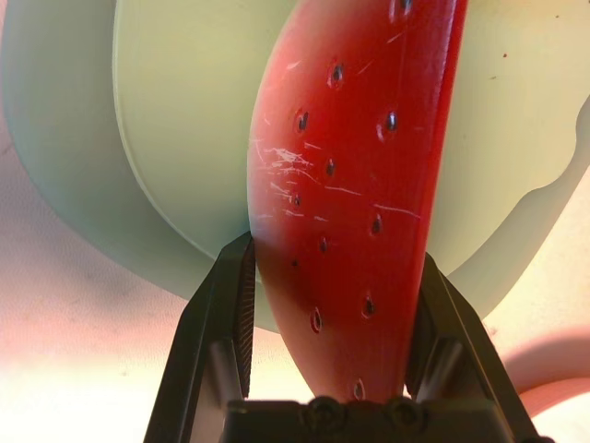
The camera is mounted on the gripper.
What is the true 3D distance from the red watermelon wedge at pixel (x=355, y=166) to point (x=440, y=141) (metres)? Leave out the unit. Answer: 0.020
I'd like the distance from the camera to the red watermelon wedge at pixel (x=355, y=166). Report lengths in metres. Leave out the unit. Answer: 0.086
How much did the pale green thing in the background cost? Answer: Can't tell from the photo.
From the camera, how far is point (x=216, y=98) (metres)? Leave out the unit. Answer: 0.123
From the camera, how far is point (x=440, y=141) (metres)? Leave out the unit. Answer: 0.072
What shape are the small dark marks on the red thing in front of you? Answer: They are small ovals, some of them a bit like teardrops.
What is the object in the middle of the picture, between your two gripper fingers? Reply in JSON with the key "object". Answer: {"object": "watermelon wedge"}
